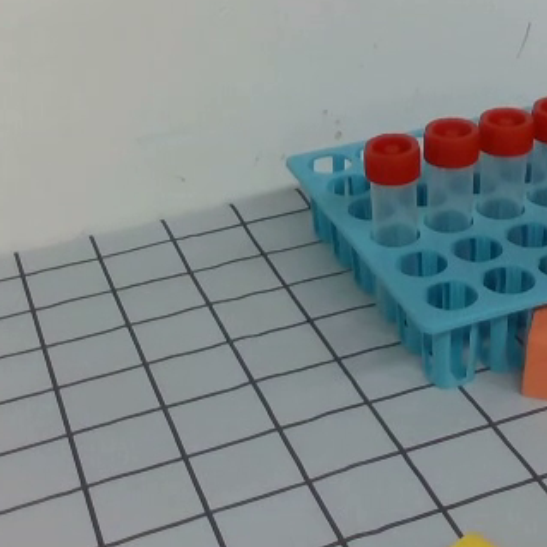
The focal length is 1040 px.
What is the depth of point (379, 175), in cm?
53.0
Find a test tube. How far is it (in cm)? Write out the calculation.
Location: (391, 153)
Endpoints: (391, 134), (391, 246)
Size in the image = 246 - 134 = 112 px
Actual size ≈ 5.8 cm
Distance from the camera = focal length * actual size / size in the image = 1040 * 5.8 / 112 = 53.9 cm
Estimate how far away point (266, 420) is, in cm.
49.4
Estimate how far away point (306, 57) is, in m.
0.658
